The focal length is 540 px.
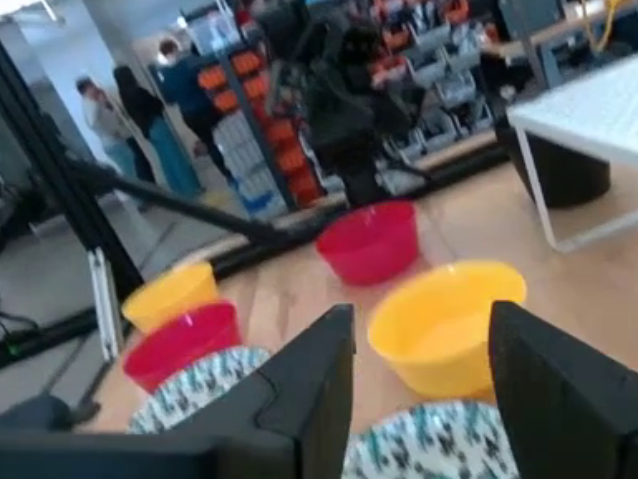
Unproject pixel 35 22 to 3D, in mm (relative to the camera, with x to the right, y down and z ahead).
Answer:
(-2117, -1633, 4191)

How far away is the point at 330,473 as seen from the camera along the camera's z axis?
0.259 feet

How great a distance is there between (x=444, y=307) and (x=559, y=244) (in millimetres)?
136

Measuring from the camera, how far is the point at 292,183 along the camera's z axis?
2.97m

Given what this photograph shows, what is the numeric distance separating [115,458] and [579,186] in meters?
0.56

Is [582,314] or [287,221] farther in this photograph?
[287,221]

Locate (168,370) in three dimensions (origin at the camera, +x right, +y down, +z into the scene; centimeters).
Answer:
(-13.8, 12.1, 51.1)

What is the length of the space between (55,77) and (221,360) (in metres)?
4.54

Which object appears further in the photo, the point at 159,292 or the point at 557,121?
the point at 159,292

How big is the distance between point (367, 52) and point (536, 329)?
0.54m

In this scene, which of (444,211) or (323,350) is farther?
(444,211)

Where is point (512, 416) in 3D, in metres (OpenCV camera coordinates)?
(0.033, 0.030, 0.090)

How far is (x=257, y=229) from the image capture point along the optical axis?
2.476 ft

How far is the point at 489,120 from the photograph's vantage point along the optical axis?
2300 mm

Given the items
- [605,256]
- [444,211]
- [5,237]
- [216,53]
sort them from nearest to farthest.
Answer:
1. [605,256]
2. [444,211]
3. [5,237]
4. [216,53]

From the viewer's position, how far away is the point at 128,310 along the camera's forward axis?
68.0 centimetres

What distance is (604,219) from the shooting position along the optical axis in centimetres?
48.3

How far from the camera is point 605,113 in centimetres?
32.2

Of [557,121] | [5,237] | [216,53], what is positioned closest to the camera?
[557,121]

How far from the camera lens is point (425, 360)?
0.34m

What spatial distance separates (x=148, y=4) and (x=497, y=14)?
9.277ft

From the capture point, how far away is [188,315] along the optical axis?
0.57 meters

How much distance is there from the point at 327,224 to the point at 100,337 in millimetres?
328
